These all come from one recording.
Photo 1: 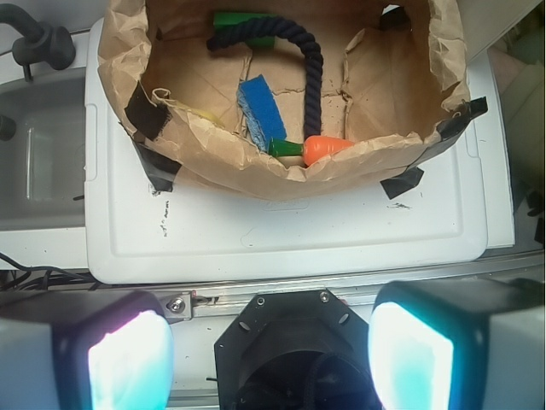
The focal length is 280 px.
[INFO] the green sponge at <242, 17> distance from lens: 10 inches
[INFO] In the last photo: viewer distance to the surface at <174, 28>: 11 inches
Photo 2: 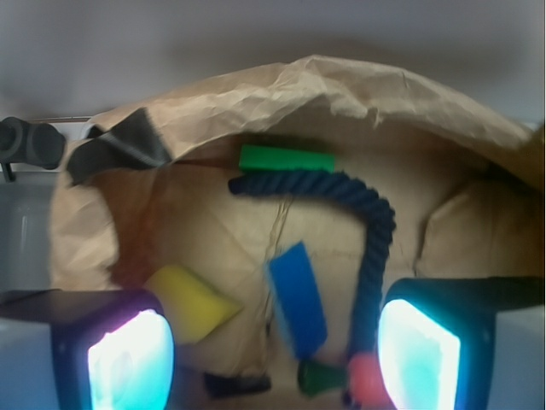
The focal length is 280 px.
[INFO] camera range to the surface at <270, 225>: 8 inches
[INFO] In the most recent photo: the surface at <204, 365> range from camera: 8 inches
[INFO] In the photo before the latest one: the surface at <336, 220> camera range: 11 inches
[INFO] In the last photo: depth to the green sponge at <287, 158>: 7 inches
